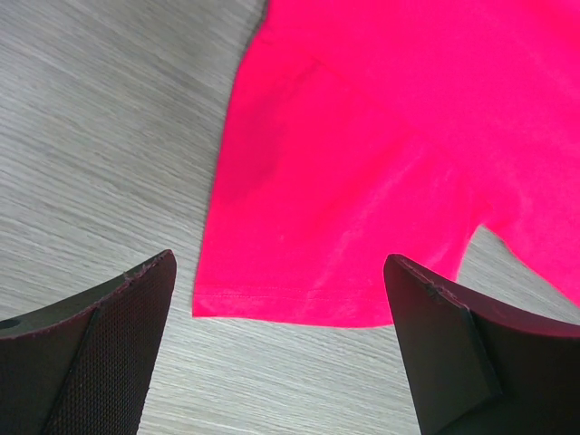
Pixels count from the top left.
Operator: Determine the left-right offset of the pink cloth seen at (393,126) from the fingertips.
Robot: right by 6.9 centimeters
Operator: With 16 centimeters more along my pointing direction, would I still be short of the pink cloth?
Robot: no
